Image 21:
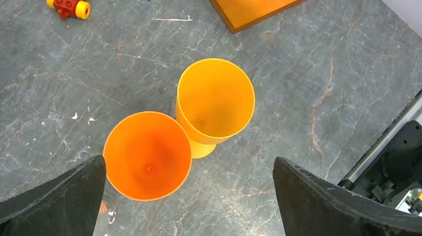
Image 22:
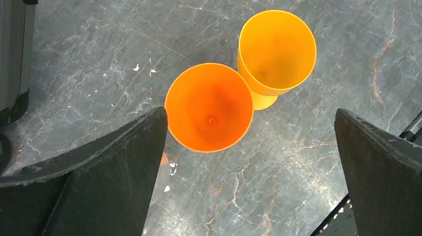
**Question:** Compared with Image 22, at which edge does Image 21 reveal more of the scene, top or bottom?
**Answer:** Top

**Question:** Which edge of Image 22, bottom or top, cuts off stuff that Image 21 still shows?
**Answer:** Top

